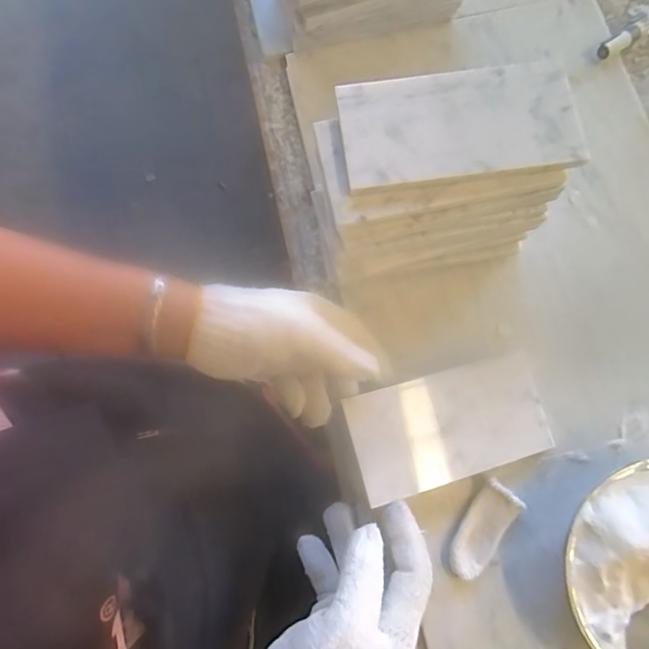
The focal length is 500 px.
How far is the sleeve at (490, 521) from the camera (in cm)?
36.3
